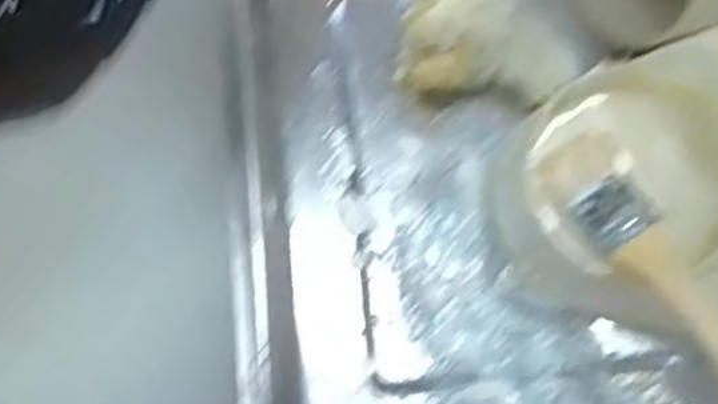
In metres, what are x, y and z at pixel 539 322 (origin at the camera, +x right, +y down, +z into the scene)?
(0.076, 0.050, 0.334)

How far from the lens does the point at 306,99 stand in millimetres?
365

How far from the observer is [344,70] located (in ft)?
1.22

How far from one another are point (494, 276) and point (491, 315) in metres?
0.02

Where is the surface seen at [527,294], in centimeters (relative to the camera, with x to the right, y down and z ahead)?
(7.2, 3.9, 33.8)

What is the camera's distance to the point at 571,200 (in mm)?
292

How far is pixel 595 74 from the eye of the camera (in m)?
0.30

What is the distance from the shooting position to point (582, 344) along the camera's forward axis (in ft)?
1.09

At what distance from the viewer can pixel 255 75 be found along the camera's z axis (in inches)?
14.05

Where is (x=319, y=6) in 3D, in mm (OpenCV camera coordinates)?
(-18, -94, 378)

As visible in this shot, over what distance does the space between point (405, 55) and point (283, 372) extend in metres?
0.14

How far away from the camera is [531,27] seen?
34.3cm

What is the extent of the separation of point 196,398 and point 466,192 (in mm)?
145

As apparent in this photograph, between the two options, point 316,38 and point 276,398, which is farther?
point 316,38

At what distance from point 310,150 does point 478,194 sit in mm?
78

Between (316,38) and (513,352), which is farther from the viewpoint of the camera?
(316,38)

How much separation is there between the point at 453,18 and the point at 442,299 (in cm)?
12.0

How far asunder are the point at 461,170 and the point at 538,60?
58mm

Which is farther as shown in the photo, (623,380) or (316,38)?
(316,38)

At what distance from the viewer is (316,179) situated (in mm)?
358

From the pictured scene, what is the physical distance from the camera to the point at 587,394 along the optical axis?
0.33 m
